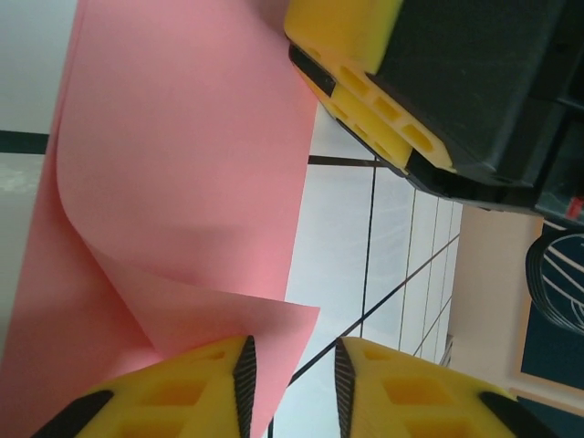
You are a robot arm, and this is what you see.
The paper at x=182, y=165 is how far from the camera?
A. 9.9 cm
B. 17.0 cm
A
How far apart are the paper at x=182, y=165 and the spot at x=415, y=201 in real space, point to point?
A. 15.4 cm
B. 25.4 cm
B
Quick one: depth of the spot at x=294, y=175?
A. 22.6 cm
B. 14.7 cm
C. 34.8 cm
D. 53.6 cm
B
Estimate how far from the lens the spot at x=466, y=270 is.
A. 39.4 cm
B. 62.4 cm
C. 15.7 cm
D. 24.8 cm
B
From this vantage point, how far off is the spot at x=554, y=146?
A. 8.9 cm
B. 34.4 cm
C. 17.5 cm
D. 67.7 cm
A
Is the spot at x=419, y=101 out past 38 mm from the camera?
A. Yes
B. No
A
